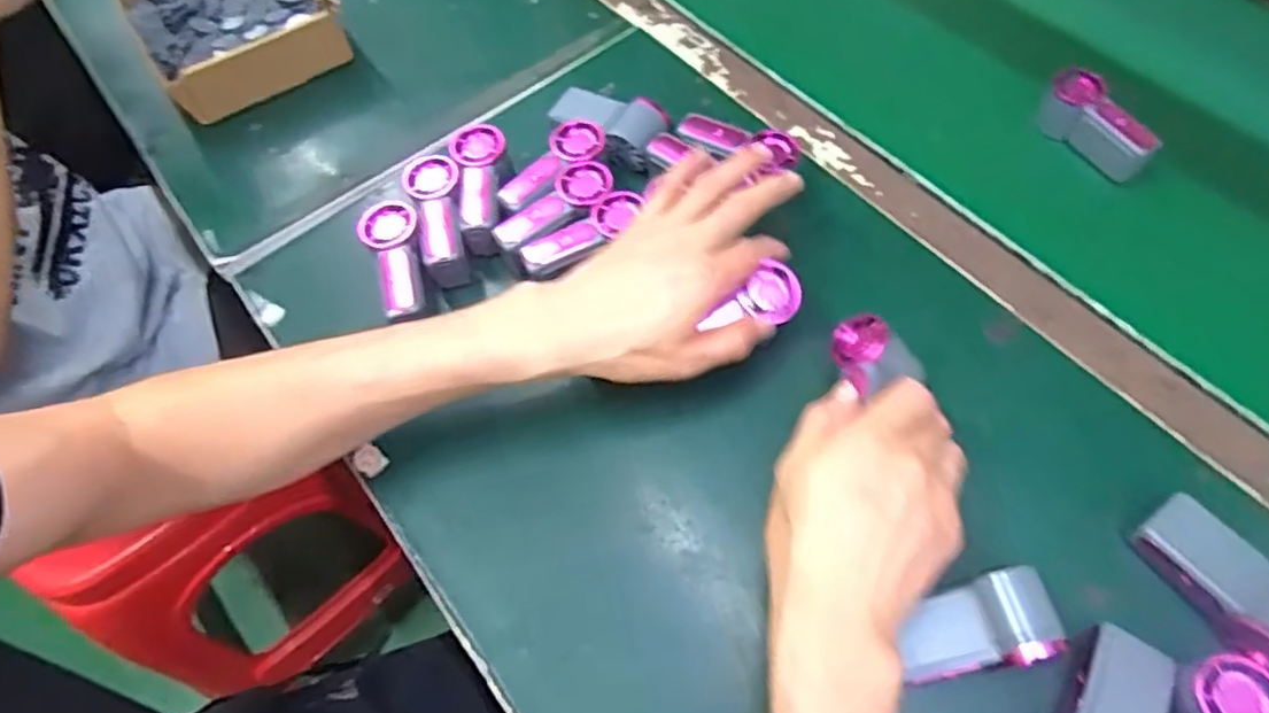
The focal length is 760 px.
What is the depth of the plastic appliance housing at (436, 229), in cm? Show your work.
Opposite edges: (427, 154), (443, 288)
Physical span ~ 9.9 cm
Apparent span = sqrt((443 - 427)**2 + (288 - 154)**2) = 135 px
Depth = focal length * physical span / apparent span = 760 * 9.9 / 135 = 55.7 cm
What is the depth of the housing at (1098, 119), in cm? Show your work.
Opposite edges: (1048, 88), (1151, 161)
Physical span ~ 9.7 cm
Apparent span = sqrt((1151 - 1048)**2 + (161 - 88)**2) = 126 px
Depth = focal length * physical span / apparent span = 760 * 9.7 / 126 = 58.5 cm
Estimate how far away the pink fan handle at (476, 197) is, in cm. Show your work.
Opposite edges: (476, 122), (476, 254)
Physical span ~ 9.8 cm
Apparent span = 254 - 122 = 132 px
Depth = focal length * physical span / apparent span = 760 * 9.8 / 132 = 56.4 cm
